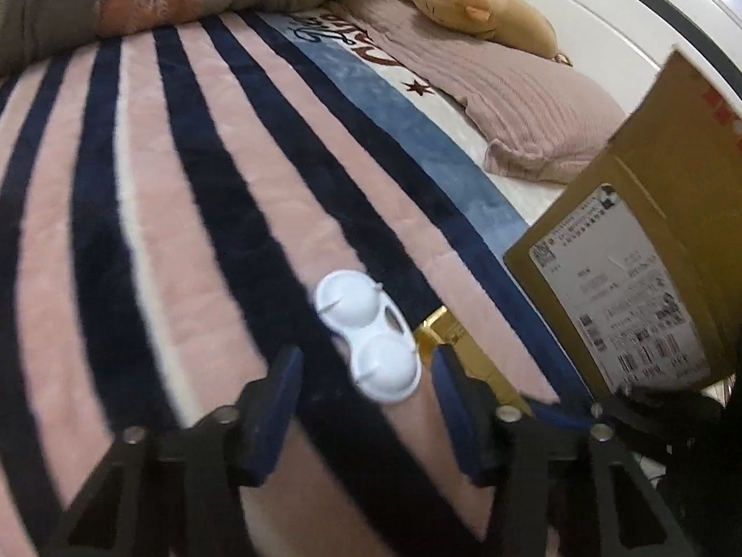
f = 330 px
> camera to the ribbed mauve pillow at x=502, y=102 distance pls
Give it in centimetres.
I'd estimate 28.1 cm.
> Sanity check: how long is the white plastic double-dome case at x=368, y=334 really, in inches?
I'd guess 2.6 in.
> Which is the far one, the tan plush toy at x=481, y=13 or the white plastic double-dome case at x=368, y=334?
I'd go with the tan plush toy.
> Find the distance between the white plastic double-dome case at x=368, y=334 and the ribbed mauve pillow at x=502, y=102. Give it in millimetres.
~277 mm
